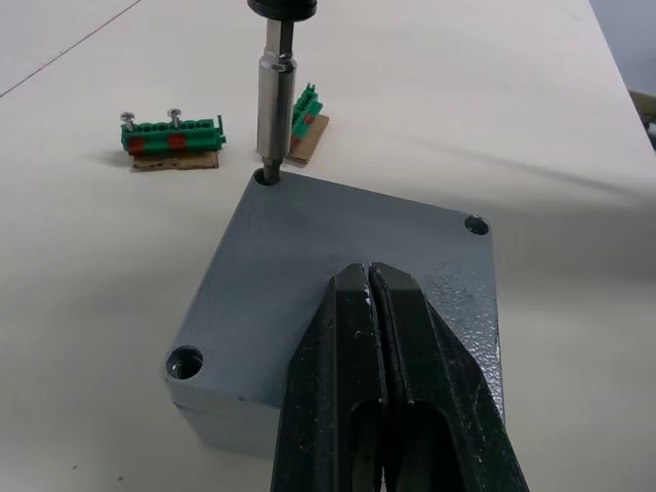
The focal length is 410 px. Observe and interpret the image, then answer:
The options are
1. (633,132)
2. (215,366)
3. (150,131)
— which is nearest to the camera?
(215,366)

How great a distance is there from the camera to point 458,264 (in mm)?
112

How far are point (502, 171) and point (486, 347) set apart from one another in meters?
0.154

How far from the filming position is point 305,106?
8.37 inches

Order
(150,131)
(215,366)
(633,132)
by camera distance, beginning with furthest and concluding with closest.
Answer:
(633,132) > (150,131) > (215,366)

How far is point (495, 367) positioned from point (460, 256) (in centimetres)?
3.4

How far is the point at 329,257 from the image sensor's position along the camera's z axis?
0.354 ft

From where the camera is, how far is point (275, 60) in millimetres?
93

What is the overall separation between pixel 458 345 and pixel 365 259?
0.147 feet

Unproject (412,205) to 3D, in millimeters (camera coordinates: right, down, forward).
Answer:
(26, -12, 123)

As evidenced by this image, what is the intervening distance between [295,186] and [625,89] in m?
0.315

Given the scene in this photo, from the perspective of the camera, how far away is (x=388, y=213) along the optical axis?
12.0 cm

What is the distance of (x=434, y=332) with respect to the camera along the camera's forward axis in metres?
0.068

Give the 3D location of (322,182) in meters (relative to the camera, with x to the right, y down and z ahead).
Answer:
(-0.002, -0.019, 0.124)

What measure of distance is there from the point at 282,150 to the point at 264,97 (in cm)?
1.7

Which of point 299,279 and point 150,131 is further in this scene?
point 150,131

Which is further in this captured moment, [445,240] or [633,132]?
[633,132]

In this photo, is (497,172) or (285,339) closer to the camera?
(285,339)

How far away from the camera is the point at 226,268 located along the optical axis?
0.333ft

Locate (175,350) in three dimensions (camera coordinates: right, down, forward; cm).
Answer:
(-3.3, 2.3, 8.7)

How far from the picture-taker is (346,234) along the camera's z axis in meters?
0.114

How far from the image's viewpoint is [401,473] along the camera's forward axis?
0.202 ft

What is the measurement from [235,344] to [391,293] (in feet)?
0.120
